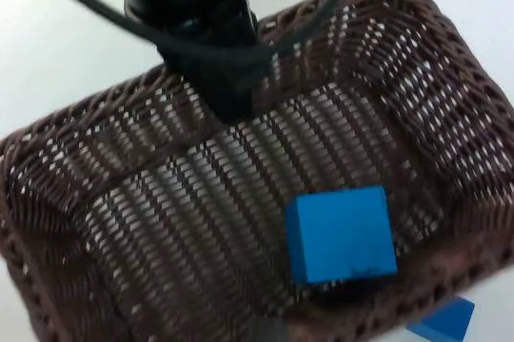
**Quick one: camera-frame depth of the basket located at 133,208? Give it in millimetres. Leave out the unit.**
423

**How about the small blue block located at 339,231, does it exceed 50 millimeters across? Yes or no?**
Yes

